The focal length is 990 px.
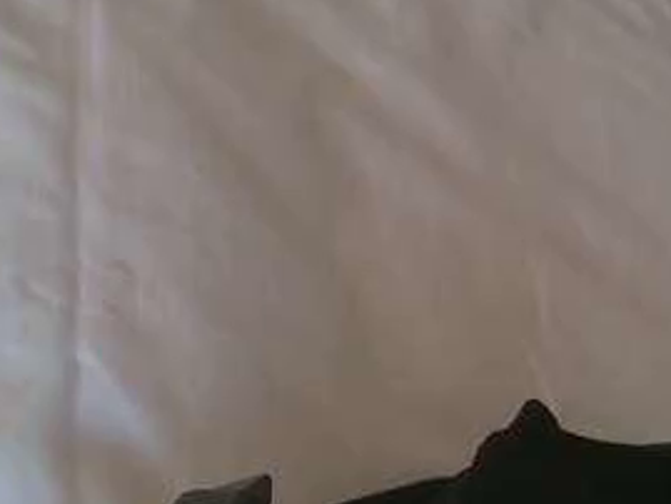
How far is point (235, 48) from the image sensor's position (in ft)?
1.440

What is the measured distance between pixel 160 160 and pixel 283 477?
13.4 centimetres

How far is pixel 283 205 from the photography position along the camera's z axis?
1.288 feet

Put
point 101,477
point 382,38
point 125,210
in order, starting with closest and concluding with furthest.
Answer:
point 101,477
point 125,210
point 382,38

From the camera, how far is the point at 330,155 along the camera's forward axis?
1.371 ft

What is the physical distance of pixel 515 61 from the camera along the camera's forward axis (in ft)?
1.597

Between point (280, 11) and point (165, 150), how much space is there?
0.110 m

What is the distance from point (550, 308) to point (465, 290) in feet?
0.123

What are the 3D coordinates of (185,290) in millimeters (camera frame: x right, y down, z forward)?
(-53, 14, 354)

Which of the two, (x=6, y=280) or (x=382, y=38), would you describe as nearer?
(x=6, y=280)

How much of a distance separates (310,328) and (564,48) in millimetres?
231

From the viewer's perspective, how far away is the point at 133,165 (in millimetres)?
380

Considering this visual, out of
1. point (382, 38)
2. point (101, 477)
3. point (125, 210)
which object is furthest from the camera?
point (382, 38)

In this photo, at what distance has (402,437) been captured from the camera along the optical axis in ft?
1.147

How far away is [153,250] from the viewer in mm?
360

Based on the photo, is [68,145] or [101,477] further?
[68,145]

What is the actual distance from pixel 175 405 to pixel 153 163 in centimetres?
10.3

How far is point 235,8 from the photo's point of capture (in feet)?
1.493

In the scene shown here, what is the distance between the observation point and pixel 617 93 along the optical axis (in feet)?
1.614

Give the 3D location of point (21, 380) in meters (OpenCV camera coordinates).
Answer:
(-0.099, 0.041, 0.321)

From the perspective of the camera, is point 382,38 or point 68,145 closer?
point 68,145

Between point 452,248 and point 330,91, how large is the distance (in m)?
0.093

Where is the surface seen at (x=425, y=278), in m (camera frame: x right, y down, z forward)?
(0.036, 0.011, 0.394)
